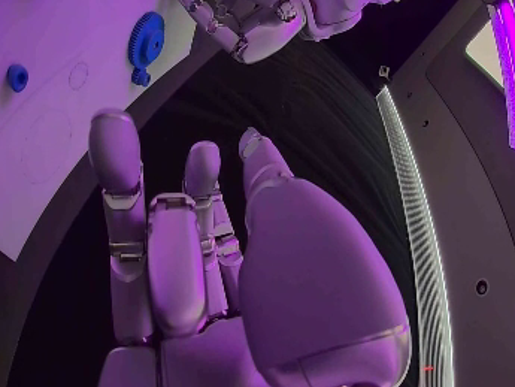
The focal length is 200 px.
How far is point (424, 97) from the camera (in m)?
1.641
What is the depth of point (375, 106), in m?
2.228
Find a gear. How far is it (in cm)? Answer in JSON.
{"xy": [145, 35], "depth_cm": 18.3}
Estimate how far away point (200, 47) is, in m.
0.407
